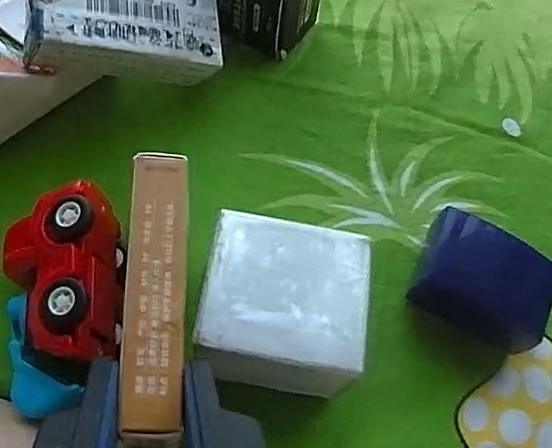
Q1. Do you think the spot at pixel 360,393 or the spot at pixel 291,52 is closer to the camera? Answer in a sentence.
A1. The spot at pixel 360,393 is nearer the lens.

Q2. is there a white cube box here
Yes or no?
A2. yes

